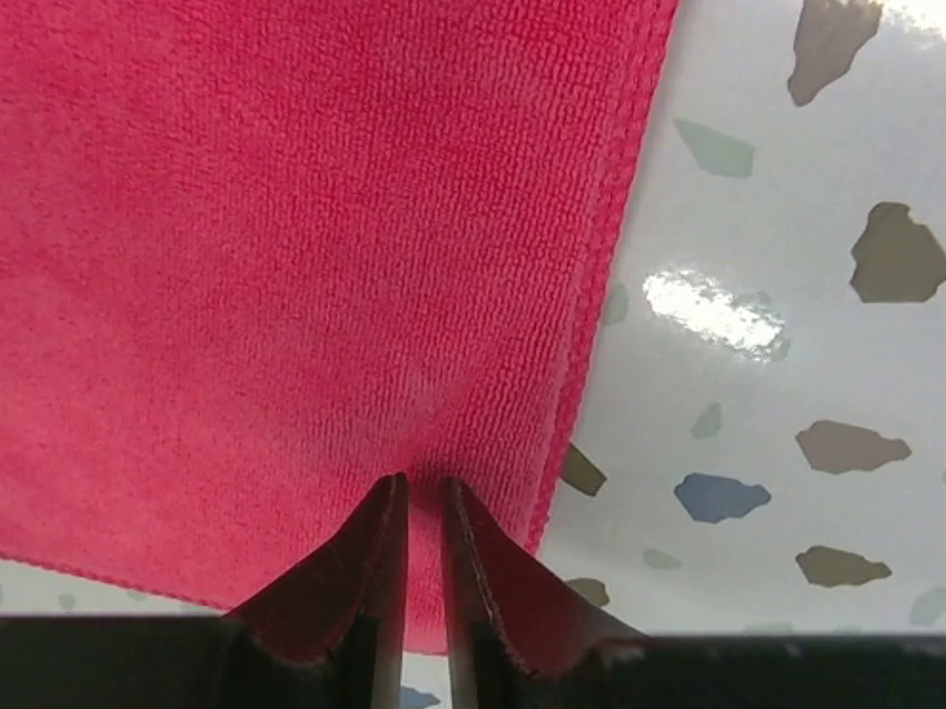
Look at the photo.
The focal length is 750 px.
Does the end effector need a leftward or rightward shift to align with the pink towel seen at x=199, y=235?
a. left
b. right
a

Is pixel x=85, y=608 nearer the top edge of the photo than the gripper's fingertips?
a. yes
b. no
b

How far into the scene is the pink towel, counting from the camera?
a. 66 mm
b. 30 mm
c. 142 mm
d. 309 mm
c

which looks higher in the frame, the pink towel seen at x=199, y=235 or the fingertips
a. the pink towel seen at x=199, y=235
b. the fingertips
a

